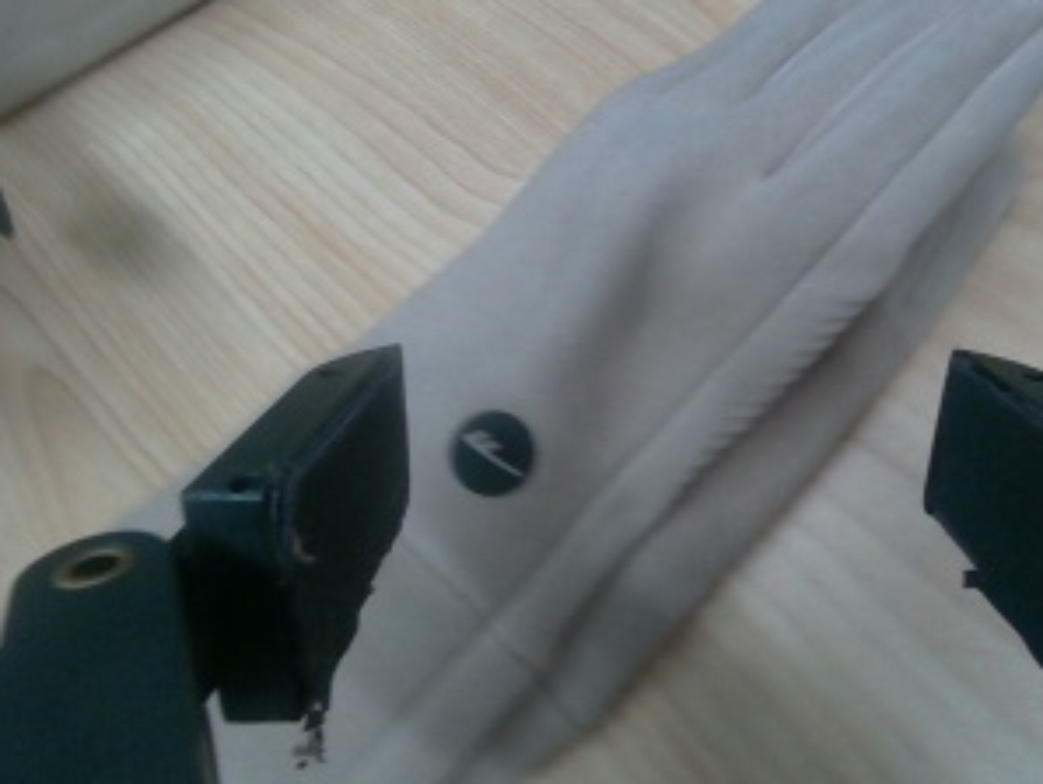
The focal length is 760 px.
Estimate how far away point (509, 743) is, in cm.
13.4
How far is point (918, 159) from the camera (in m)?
0.145
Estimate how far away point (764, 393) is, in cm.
14.7
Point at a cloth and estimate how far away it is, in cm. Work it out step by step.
Location: (670, 327)
Edges: (504, 212), (805, 479)
Apparent size = √((805 − 504)² + (479 − 212)²) = 402 px
True size ≈ 8.6 cm
Distance = focal length × true size ÷ apparent size = 760 × 8.6 ÷ 402 = 16.3 cm
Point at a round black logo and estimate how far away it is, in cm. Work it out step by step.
Location: (495, 442)
Edges: (493, 411), (493, 495)
Apparent size = 495 − 411 = 84 px
True size ≈ 1.5 cm
Distance = focal length × true size ÷ apparent size = 760 × 1.5 ÷ 84 = 13.6 cm
